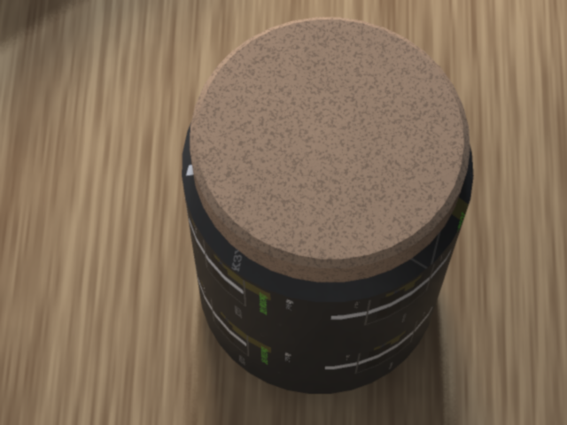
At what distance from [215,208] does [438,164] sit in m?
0.06

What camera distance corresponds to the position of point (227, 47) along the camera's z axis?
0.54 meters

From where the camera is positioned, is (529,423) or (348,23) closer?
(348,23)

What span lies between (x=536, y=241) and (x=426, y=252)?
0.420ft

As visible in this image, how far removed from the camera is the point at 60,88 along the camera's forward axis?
1.731 feet

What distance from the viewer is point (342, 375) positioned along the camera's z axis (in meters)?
0.46

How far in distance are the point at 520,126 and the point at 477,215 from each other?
4.2 centimetres

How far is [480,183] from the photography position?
1.681 feet

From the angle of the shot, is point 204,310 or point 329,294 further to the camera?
point 204,310

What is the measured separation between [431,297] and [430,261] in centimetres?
4.7

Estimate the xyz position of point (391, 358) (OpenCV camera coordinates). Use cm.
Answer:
(3.7, 5.0, 45.8)

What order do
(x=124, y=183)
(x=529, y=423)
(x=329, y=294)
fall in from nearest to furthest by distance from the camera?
1. (x=329, y=294)
2. (x=529, y=423)
3. (x=124, y=183)

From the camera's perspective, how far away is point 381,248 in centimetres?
36.9

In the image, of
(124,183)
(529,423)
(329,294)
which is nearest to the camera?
(329,294)

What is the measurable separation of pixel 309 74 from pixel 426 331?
0.14 meters

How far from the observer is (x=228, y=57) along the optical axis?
39.4 cm

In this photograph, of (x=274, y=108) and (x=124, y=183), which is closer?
(x=274, y=108)

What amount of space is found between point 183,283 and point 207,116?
124 mm

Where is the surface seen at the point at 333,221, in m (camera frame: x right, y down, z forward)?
(0.014, 0.003, 0.372)

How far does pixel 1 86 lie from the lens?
0.53 m

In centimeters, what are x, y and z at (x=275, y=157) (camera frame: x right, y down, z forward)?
(-0.2, -1.6, 38.0)

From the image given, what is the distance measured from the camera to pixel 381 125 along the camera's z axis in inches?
15.12

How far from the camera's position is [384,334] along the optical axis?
0.42 metres
